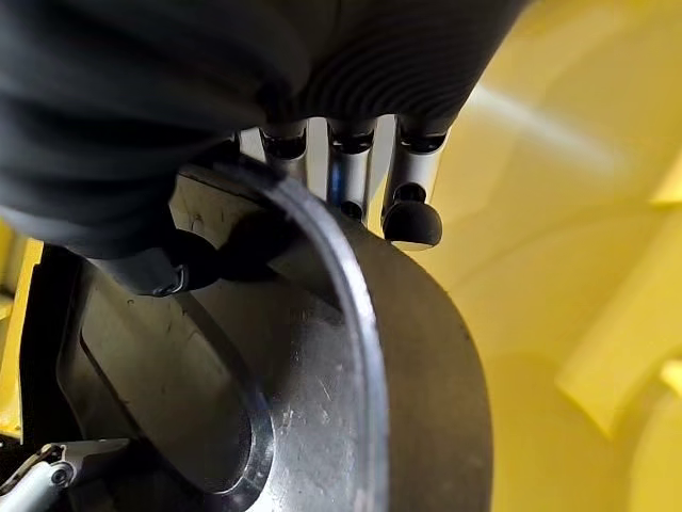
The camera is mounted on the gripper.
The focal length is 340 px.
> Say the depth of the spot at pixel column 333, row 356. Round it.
13 centimetres
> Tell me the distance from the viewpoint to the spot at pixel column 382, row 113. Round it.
9 centimetres
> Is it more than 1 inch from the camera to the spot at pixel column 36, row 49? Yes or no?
Yes
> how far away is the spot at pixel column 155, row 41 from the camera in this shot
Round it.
5 centimetres
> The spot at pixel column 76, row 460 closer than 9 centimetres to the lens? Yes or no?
No
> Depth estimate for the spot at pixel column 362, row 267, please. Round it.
7 centimetres
